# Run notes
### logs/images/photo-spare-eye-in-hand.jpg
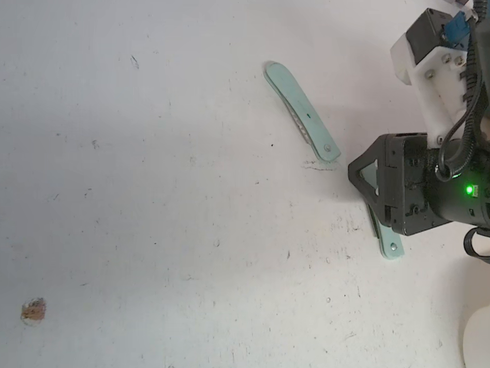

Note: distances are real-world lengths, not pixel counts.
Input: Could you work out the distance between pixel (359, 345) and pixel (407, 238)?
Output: Around 11.4 cm, point to point.
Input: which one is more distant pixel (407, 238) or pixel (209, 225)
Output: That's pixel (407, 238).
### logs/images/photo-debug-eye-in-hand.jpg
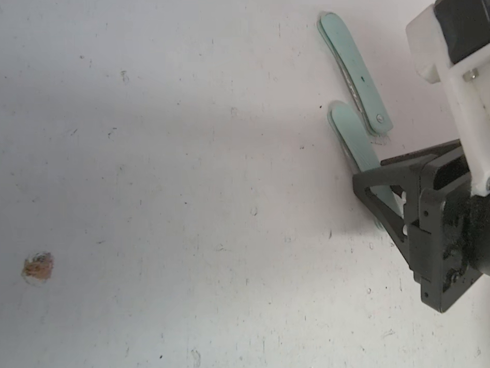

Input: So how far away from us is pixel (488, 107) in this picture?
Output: It's about 13.5 cm away.
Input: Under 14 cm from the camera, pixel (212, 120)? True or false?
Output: False.
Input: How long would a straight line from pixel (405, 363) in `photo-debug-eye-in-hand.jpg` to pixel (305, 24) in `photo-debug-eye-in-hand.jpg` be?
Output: Around 25.2 cm.
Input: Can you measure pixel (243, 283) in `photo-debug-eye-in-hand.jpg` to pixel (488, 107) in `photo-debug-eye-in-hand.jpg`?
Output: It comes to 15.8 cm.
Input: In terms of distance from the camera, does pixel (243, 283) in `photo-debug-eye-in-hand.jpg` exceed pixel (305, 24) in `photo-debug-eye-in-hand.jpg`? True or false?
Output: False.
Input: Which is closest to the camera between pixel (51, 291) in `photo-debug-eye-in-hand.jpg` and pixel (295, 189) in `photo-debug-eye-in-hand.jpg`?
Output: Pixel (51, 291) in `photo-debug-eye-in-hand.jpg` is nearer.
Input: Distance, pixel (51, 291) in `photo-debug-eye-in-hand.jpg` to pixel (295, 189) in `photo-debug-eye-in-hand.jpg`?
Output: I get 13.0 cm.
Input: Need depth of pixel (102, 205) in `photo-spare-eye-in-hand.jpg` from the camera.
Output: Roughly 25.9 cm from the viewpoint.
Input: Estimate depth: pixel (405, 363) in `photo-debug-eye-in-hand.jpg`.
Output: About 22.7 cm from the camera.
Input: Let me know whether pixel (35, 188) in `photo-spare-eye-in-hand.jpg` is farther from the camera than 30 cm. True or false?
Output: False.
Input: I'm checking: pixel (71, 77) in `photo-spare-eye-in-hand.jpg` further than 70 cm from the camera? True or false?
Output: False.
